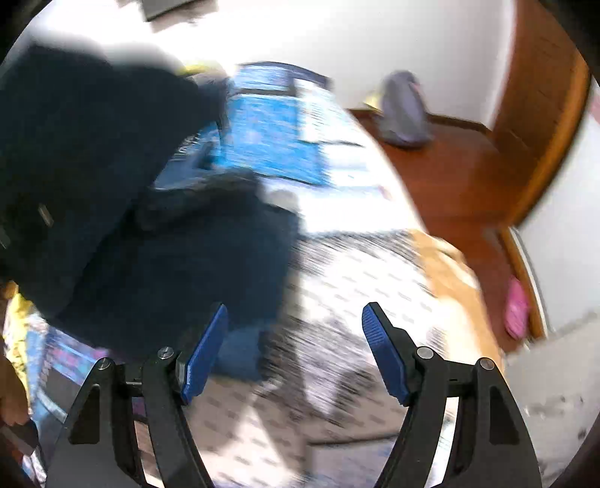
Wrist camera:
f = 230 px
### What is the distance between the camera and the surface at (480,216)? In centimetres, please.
83.9

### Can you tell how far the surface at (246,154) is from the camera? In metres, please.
0.375

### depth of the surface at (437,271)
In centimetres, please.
22.8

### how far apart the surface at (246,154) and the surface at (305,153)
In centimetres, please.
10.4

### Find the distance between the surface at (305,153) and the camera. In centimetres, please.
38.8

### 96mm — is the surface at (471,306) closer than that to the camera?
no

